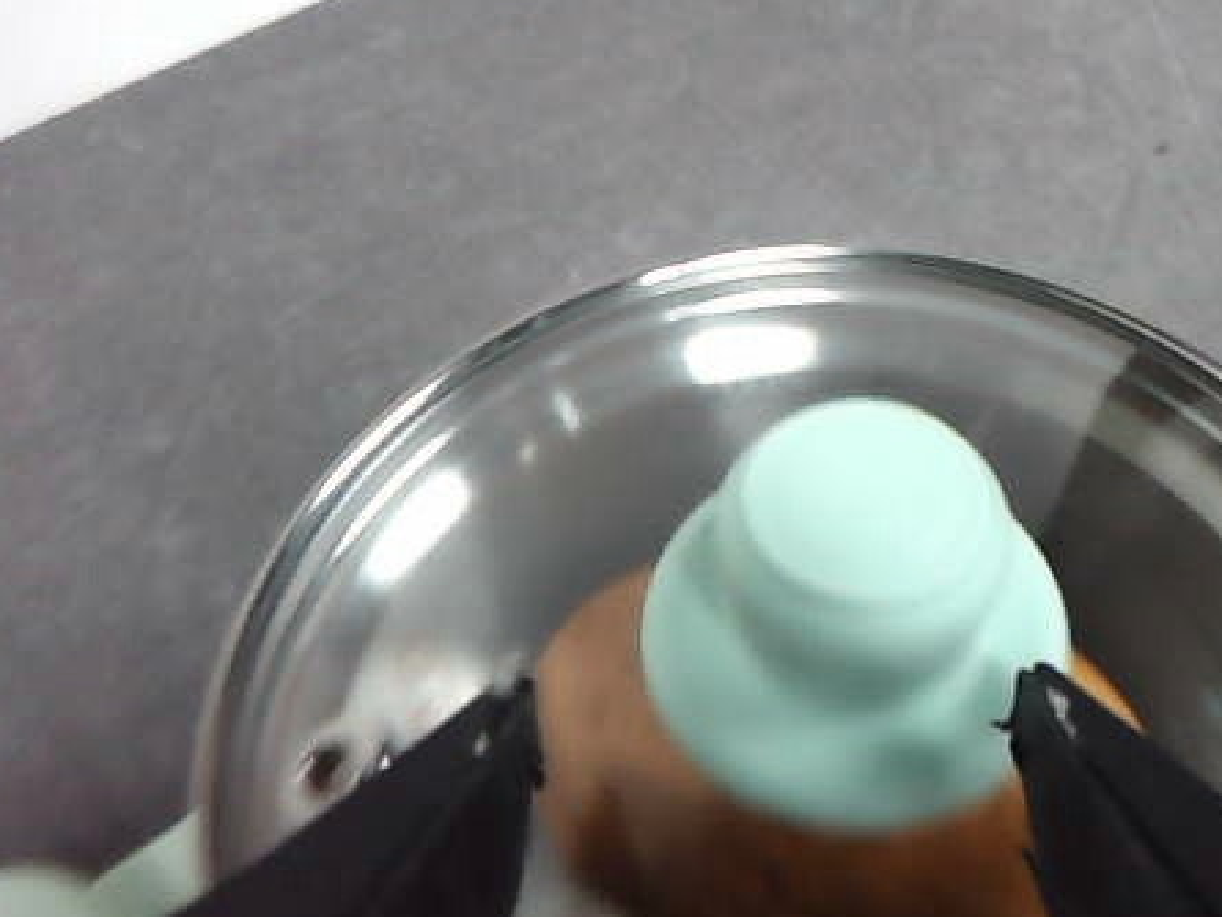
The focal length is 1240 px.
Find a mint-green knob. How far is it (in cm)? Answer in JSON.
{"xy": [841, 605], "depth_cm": 12.3}
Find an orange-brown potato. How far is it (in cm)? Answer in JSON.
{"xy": [800, 888], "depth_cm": 14.5}
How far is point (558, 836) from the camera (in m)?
0.159
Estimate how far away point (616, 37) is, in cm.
49.4
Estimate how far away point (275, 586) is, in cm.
16.8
